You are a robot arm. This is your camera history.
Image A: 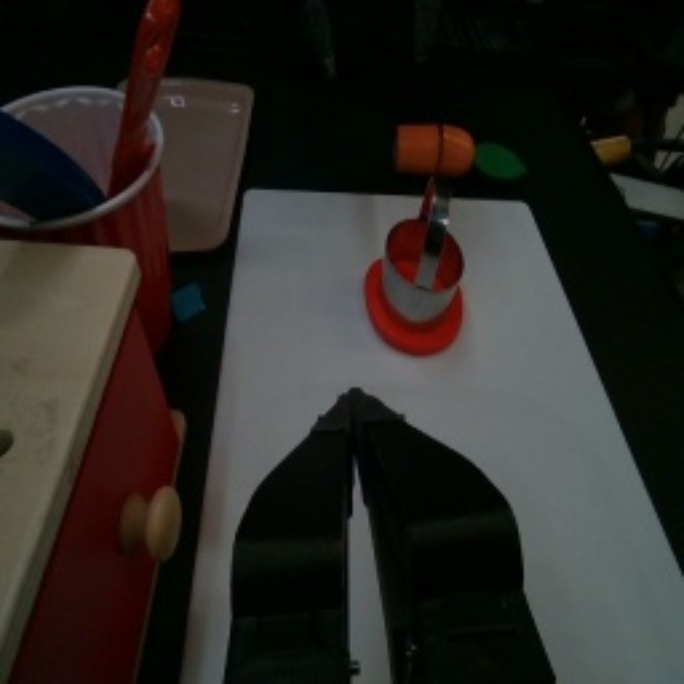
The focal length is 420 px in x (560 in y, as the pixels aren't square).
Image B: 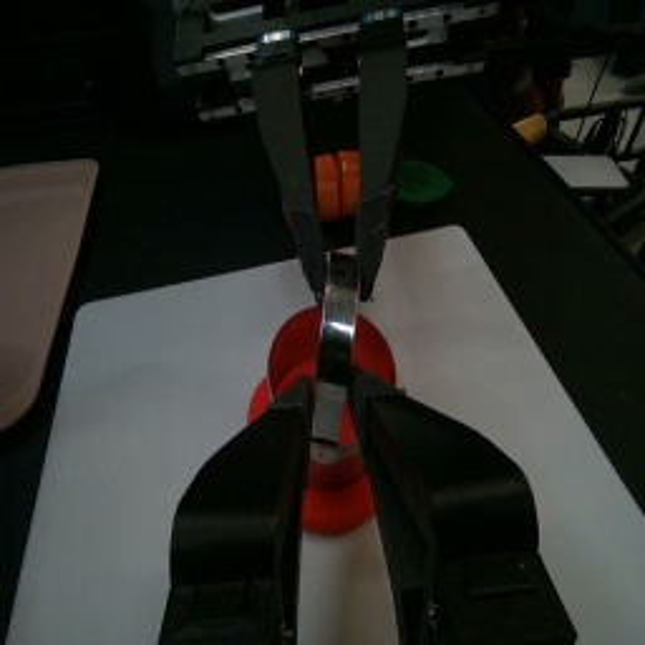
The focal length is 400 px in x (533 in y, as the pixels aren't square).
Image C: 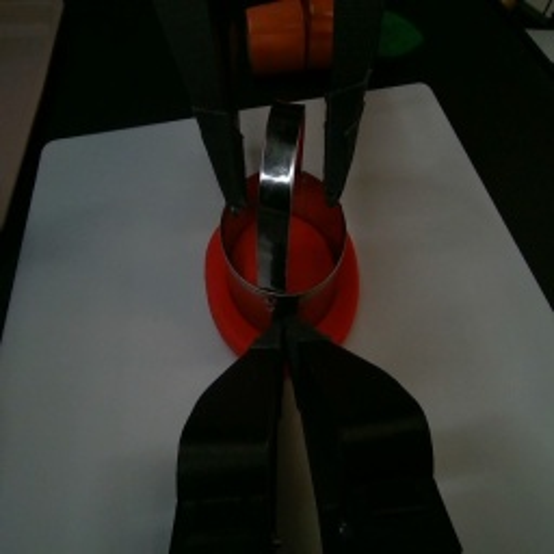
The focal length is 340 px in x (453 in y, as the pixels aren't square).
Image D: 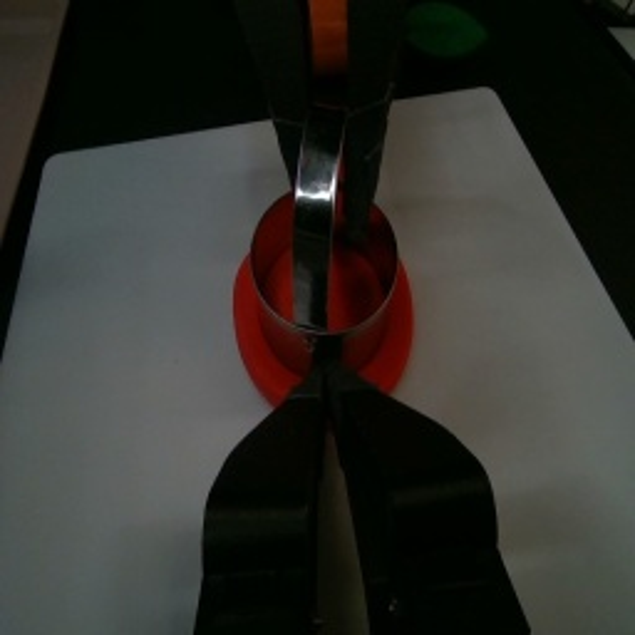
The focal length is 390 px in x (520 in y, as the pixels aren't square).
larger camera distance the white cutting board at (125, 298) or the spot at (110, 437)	The white cutting board at (125, 298).
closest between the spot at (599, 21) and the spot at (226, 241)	The spot at (226, 241).
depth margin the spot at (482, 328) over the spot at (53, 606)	4.6 centimetres.
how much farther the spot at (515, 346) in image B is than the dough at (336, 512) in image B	6.5 centimetres.
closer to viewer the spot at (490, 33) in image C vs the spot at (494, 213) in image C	The spot at (494, 213) in image C.
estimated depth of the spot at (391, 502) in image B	11.4 centimetres.
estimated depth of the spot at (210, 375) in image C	15.7 centimetres.
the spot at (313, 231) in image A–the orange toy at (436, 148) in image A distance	13.6 centimetres.
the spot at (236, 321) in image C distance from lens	14.7 centimetres.
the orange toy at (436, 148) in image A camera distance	39.5 centimetres.
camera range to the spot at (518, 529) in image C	13.1 centimetres.
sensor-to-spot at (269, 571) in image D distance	7.0 centimetres.
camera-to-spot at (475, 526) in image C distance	13.1 centimetres.
